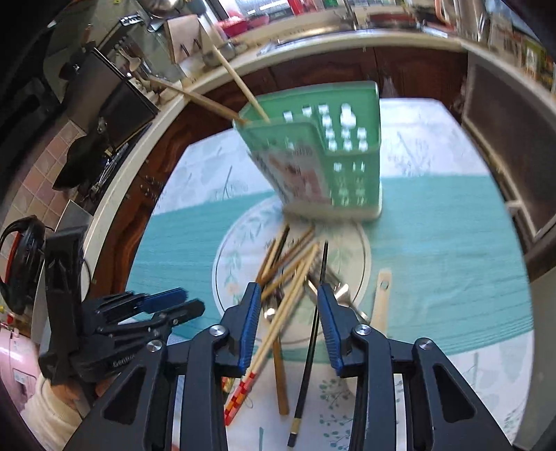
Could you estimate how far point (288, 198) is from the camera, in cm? I'd estimate 27cm.
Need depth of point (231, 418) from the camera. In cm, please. Around 18cm.
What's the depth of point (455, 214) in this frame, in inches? It's about 8in away.
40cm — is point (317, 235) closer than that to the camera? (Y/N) Y
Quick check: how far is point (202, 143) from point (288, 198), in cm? Somewhere around 40cm.
